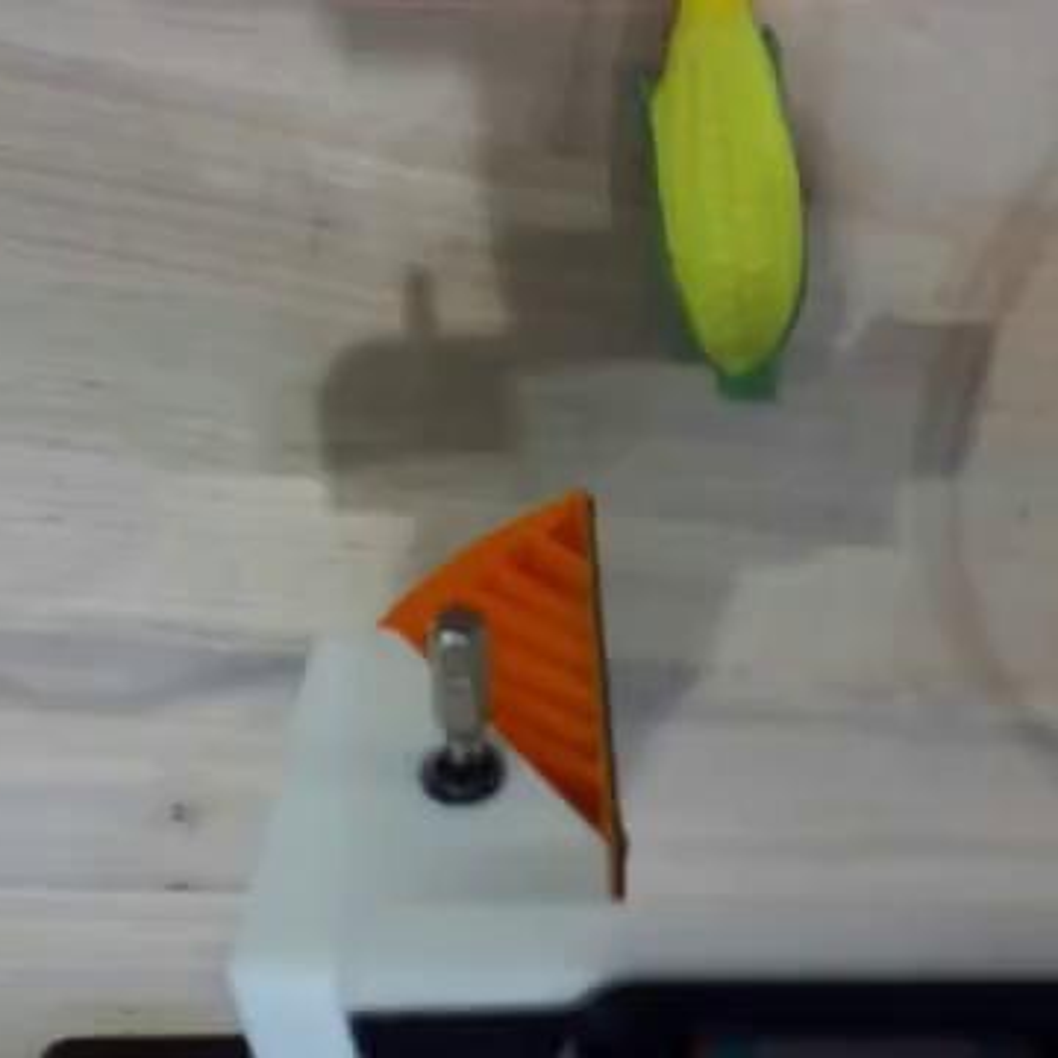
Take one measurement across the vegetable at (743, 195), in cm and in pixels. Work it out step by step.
Real size ~ 3.7 cm
Edges: (655, 208), (801, 188)
Apparent size = sqrt((801 - 655)**2 + (208 - 188)**2) = 147 px
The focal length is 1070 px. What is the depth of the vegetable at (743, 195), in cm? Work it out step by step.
Distance = focal length * real size / apparent size = 1070 * 3.7 / 147 = 26.9 cm
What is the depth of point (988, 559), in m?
0.334
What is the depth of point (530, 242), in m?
0.281
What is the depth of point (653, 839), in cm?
34.1
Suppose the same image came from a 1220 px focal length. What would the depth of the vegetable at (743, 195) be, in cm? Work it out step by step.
Distance = focal length * real size / apparent size = 1220 * 3.7 / 147 = 30.7 cm
